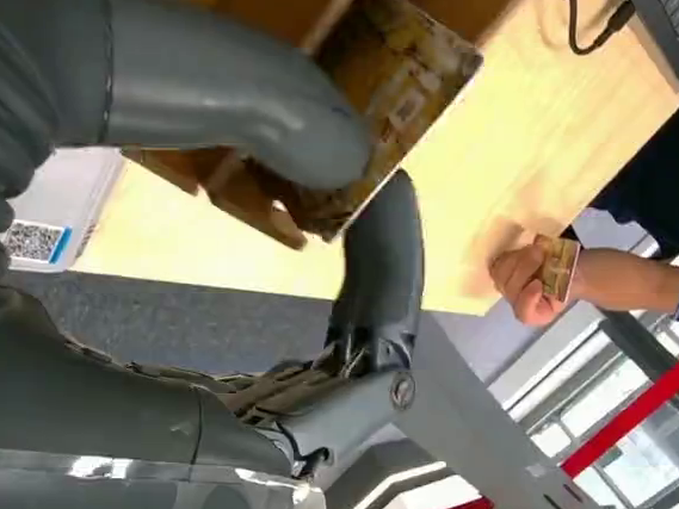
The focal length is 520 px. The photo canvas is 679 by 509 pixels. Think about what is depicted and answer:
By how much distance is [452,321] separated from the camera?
2414 millimetres

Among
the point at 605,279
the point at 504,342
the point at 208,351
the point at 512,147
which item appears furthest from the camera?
the point at 504,342

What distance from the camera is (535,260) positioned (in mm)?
490

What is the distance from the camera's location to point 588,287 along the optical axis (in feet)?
1.911

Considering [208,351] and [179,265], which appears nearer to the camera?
[179,265]

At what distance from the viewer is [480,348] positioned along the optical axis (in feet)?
9.459

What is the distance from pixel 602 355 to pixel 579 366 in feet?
0.577

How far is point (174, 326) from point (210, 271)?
129.8cm

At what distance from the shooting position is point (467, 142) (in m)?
0.375

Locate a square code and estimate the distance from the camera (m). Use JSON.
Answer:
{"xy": [35, 240], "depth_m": 0.231}

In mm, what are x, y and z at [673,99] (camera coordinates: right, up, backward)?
(321, 149, -480)

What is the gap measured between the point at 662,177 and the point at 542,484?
2.304ft

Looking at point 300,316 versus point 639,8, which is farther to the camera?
point 300,316

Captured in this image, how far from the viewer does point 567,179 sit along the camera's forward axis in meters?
0.486

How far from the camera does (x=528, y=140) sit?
16.16 inches

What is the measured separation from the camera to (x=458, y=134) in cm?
36.4

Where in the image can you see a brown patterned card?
(396, 97)

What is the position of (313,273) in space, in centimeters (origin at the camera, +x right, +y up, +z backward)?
(-1.9, -1.5, -39.4)

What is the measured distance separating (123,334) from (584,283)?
1286 millimetres
